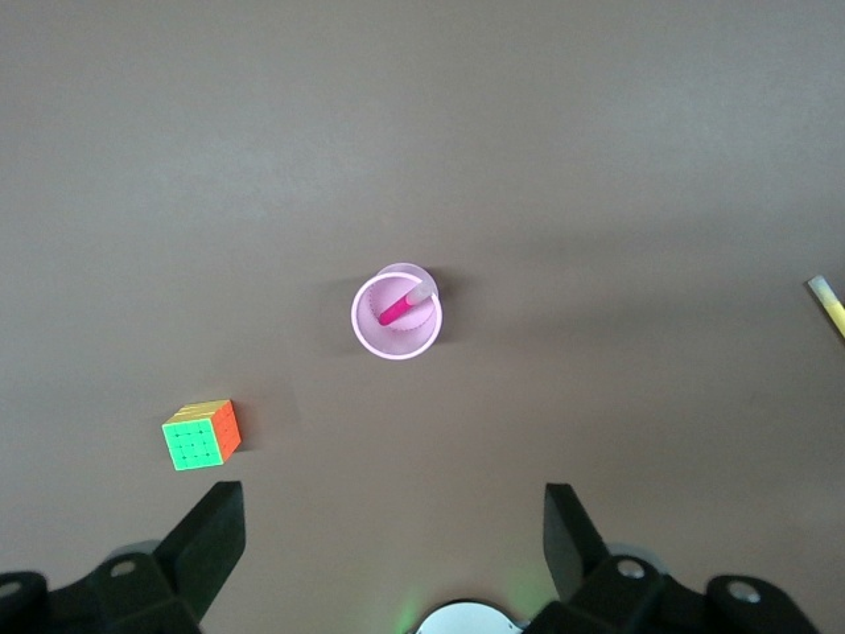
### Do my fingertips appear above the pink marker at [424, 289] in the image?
No.

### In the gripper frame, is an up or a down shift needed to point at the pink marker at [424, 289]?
Up.

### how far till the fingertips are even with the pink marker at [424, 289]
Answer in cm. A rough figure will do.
Approximately 33 centimetres.

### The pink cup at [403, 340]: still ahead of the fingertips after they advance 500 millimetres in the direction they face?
No.

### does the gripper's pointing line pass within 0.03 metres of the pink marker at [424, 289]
No.

